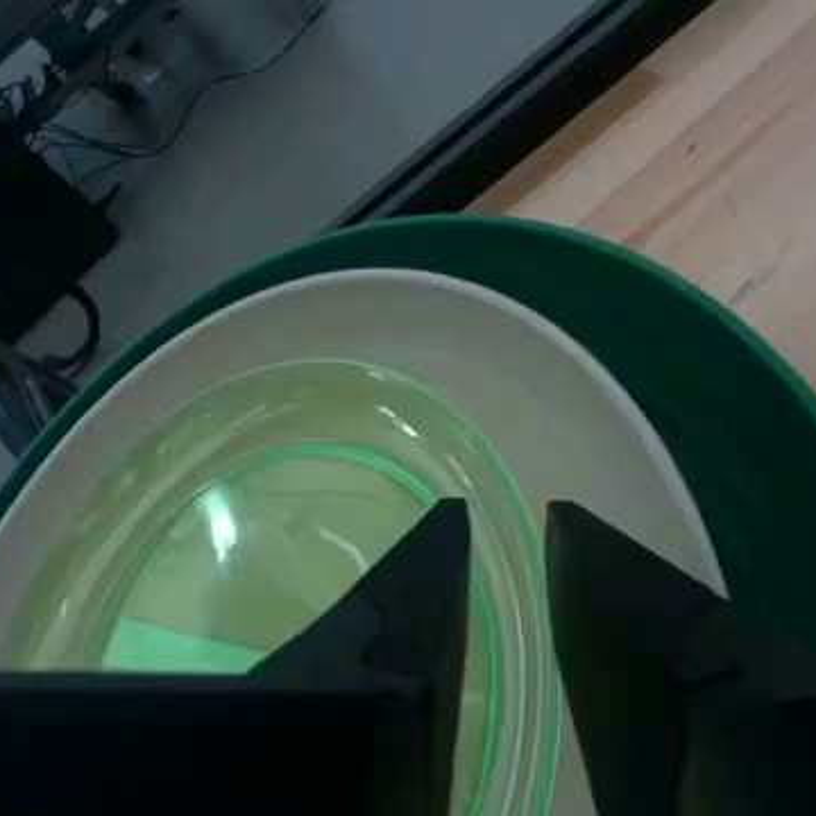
- the cream plate near column 629, row 486 offset from fingertips: Right: 1.9 cm, up: 0.3 cm, forward: 1.4 cm.
- TCP lateral offset to the small neon-green plate near column 291, row 533: Left: 5.0 cm.
- the small neon-green plate near column 291, row 533 forward distance from tips along the gripper's axis: 6.3 cm.
